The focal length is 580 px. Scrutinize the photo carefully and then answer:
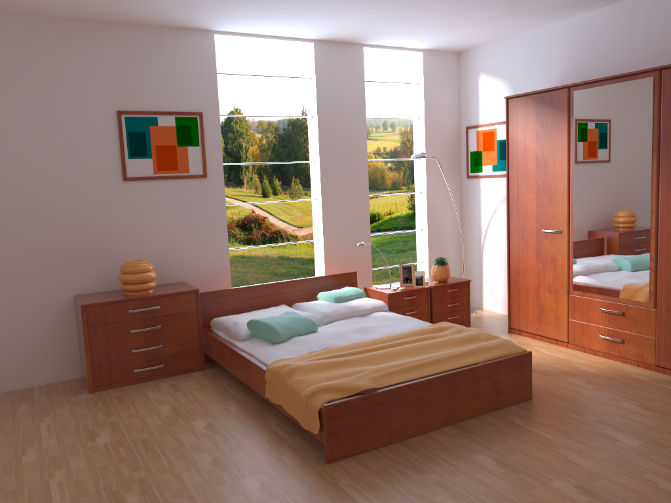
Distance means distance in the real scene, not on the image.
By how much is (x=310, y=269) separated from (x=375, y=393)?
15.1ft

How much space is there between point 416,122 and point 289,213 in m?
2.19

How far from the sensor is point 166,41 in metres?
4.43

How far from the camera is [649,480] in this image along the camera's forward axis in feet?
8.37

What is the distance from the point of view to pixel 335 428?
2833 mm

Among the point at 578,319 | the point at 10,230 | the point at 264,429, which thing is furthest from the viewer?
the point at 578,319

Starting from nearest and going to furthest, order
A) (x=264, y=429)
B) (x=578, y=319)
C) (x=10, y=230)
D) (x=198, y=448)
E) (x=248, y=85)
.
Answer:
1. (x=198, y=448)
2. (x=264, y=429)
3. (x=10, y=230)
4. (x=578, y=319)
5. (x=248, y=85)

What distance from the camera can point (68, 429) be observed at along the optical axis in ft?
11.1

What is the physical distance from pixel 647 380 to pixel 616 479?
1414 millimetres

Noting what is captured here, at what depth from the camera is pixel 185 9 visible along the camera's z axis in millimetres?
4022

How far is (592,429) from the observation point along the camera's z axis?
308cm

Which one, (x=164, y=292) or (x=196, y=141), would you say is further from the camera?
(x=196, y=141)

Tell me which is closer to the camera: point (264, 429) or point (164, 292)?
point (264, 429)

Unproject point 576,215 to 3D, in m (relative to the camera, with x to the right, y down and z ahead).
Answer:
(1.79, -0.26, 4.30)

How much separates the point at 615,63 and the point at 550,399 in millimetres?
2628

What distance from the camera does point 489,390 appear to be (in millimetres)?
3336

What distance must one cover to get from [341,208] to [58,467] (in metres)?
3.17

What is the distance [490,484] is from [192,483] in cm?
136

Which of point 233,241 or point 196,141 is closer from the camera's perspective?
point 196,141

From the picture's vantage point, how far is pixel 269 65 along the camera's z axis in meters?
7.02

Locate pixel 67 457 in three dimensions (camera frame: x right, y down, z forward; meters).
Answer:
(-1.40, 1.07, 3.03)

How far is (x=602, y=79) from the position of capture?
4.00 metres

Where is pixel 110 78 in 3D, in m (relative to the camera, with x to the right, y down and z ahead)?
(-1.65, -1.27, 4.26)
